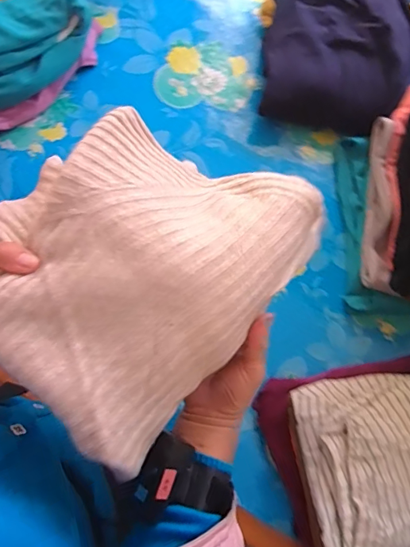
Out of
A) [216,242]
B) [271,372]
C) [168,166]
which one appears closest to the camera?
[216,242]

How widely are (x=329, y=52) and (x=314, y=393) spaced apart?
58.8 centimetres

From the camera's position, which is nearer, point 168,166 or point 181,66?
point 168,166

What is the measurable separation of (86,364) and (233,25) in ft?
2.678

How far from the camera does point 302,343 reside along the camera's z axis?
74.4cm

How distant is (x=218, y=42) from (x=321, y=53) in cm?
21.7

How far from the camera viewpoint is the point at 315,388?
642 millimetres

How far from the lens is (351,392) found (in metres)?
0.635

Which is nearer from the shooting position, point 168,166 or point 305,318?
point 168,166

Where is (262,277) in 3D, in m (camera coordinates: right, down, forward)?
(0.048, 0.003, 0.368)

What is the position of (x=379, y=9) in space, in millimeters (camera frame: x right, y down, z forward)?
(310, -468, 773)

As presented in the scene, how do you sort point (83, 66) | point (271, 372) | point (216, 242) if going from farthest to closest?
point (83, 66), point (271, 372), point (216, 242)

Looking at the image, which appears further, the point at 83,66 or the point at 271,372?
the point at 83,66

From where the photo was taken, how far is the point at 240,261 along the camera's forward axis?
35.5cm

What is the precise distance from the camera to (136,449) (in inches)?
12.93

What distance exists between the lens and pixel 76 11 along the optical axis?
75.2 cm

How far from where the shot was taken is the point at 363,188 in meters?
0.803

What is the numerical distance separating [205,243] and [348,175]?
0.554 meters

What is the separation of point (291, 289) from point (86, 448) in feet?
1.675

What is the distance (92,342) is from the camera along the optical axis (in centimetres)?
32.4

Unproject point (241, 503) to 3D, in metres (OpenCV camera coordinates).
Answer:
(0.053, 0.335, 0.662)

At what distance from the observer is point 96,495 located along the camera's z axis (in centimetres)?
44.0

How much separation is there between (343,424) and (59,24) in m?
0.785
